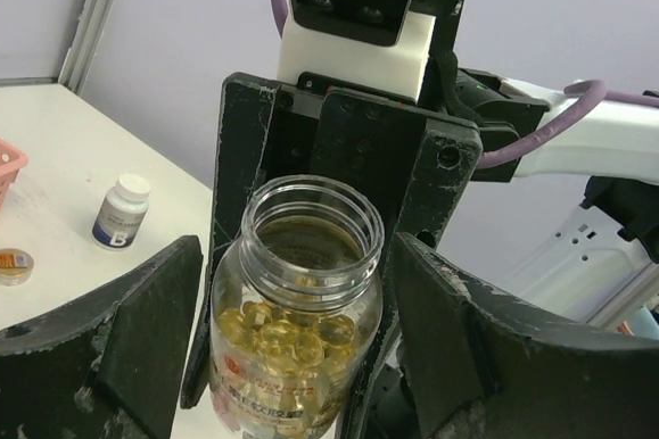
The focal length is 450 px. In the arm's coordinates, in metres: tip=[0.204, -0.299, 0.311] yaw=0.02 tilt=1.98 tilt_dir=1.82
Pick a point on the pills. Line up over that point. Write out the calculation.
Pills: pixel (289, 334)
Where the gripper would land: below the image
Error right in the image ≈ 0.000 m
Error up in the image ≈ -0.041 m (as if seen from straight overhead; perspective puts the point's pixel above the landing spot)
Image right, in the arm's axes = (cos(yaw), sin(yaw)) = (cos(0.02), sin(0.02)) = (1.000, 0.020)
Image up, in the arm's axes = (-sin(yaw), cos(yaw)) = (-0.020, 1.000)
Move = error right * image right + error up * image up = 0.000 * (1.000, 0.020) + (-0.041) * (-0.020, 1.000) = (0.001, -0.041) m
Goal = tip + move = (0.204, -0.299) + (0.001, -0.041) = (0.205, -0.340) m
Length of the move = sqrt(0.001^2 + (-0.041)^2) = 0.041 m
Lined up to begin with (within 0.02 m)? 0.041 >= 0.02, so no
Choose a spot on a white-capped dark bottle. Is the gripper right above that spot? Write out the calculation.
White-capped dark bottle: pixel (121, 212)
Where the gripper would land: below the image
Error right in the image ≈ -0.108 m
Error up in the image ≈ 0.327 m
Image right, in the arm's axes = (cos(yaw), sin(yaw)) = (cos(0.02), sin(0.02)) = (1.000, 0.020)
Image up, in the arm's axes = (-sin(yaw), cos(yaw)) = (-0.020, 1.000)
Move = error right * image right + error up * image up = -0.108 * (1.000, 0.020) + 0.327 * (-0.020, 1.000) = (-0.115, 0.325) m
Goal = tip + move = (0.204, -0.299) + (-0.115, 0.325) = (0.089, 0.026) m
Length of the move = sqrt((-0.115)^2 + 0.325^2) = 0.345 m
Lined up (within 0.02 m)? 0.345 >= 0.02, so no
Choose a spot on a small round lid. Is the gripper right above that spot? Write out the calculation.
Small round lid: pixel (8, 266)
Where the gripper would land: below the image
Error right in the image ≈ -0.172 m
Error up in the image ≈ 0.232 m
Image right, in the arm's axes = (cos(yaw), sin(yaw)) = (cos(0.02), sin(0.02)) = (1.000, 0.020)
Image up, in the arm's axes = (-sin(yaw), cos(yaw)) = (-0.020, 1.000)
Move = error right * image right + error up * image up = -0.172 * (1.000, 0.020) + 0.232 * (-0.020, 1.000) = (-0.177, 0.229) m
Goal = tip + move = (0.204, -0.299) + (-0.177, 0.229) = (0.027, -0.070) m
Length of the move = sqrt((-0.177)^2 + 0.229^2) = 0.289 m
Lined up (within 0.02 m)? 0.289 >= 0.02, so no
